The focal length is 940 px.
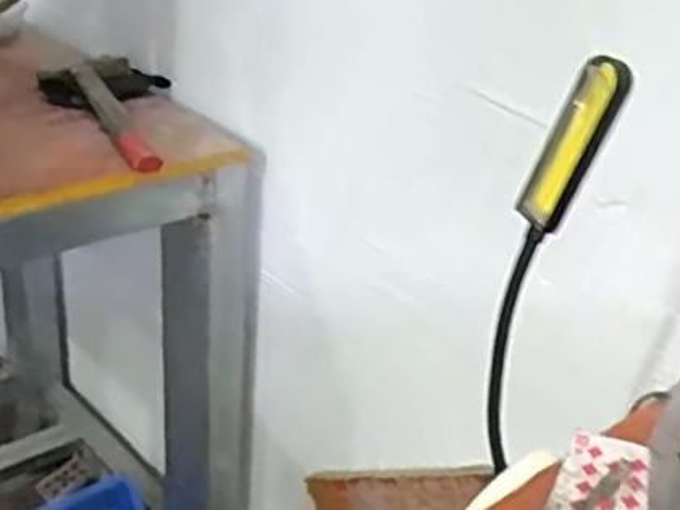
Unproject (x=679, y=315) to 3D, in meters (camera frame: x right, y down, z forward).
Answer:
(0.236, 0.042, 0.644)

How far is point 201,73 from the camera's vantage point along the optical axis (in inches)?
40.28

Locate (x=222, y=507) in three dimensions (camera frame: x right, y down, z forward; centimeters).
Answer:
(-14.6, 31.3, 116.6)

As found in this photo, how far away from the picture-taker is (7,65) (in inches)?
43.82

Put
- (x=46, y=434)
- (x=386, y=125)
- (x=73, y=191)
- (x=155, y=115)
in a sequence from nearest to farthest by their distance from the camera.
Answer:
(x=73, y=191)
(x=155, y=115)
(x=386, y=125)
(x=46, y=434)

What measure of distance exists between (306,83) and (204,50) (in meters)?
0.12

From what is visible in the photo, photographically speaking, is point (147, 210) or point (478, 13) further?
point (478, 13)

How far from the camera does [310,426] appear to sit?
3.603 feet

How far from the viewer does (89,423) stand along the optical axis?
1.54m

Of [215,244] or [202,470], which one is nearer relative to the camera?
[215,244]

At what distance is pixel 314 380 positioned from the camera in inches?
42.48

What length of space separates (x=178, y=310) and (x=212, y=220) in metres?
0.14

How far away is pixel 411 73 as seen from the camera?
1.05 metres

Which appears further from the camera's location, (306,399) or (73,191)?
(306,399)

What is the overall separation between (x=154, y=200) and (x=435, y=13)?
381 millimetres

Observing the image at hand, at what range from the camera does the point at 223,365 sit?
1.06 m

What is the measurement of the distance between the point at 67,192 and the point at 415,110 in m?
0.41

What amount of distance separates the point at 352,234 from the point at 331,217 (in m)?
0.03

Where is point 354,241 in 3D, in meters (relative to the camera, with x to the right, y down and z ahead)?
(0.016, -0.016, 1.059)

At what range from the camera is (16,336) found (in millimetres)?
1489

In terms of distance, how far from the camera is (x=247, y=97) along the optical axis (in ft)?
3.40

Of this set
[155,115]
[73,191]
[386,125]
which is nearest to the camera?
[73,191]

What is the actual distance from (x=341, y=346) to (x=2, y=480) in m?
0.65
